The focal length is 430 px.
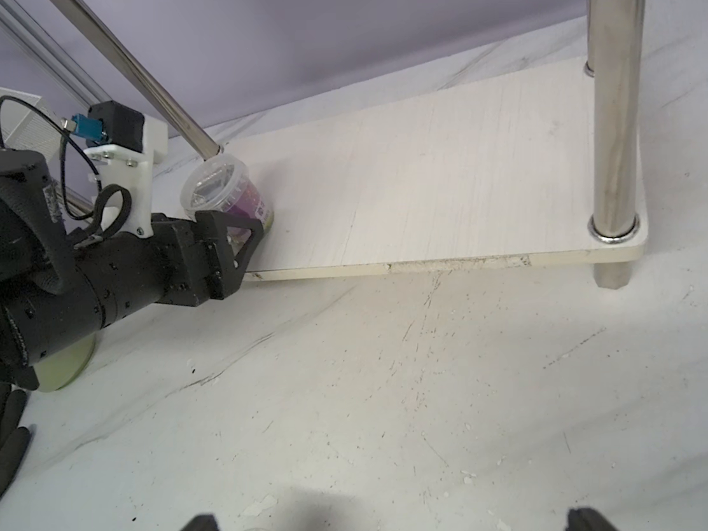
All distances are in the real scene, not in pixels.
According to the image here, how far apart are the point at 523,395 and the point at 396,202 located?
7.30 inches

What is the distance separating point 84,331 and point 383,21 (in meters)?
0.52

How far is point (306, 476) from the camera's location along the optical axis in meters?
0.36

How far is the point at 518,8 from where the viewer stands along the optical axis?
0.55 metres

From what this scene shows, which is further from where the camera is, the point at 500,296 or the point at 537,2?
the point at 537,2

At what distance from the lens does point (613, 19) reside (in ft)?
0.58

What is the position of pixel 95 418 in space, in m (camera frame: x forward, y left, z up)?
(0.524, 0.303, -0.170)

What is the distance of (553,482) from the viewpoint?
0.27 metres

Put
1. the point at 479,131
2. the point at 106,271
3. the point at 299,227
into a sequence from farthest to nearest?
the point at 299,227, the point at 479,131, the point at 106,271

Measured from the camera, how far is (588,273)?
13.20 inches

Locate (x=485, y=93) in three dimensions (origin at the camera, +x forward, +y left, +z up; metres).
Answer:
(0.408, -0.127, 0.152)

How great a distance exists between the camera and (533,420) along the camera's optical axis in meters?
0.30

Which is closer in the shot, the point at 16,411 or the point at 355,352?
the point at 355,352

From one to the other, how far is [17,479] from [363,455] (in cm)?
45.4

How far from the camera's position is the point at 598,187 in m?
0.25

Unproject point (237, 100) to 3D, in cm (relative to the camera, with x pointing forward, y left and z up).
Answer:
(79.0, 20.0, 26.8)

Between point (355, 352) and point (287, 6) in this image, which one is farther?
point (287, 6)

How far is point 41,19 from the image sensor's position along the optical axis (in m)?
0.76

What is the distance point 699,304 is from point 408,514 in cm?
25.4

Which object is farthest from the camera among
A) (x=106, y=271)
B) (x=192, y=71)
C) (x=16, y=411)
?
(x=192, y=71)

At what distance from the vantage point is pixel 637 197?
269 millimetres

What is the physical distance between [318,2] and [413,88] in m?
0.17

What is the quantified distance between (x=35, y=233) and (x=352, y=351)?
248mm
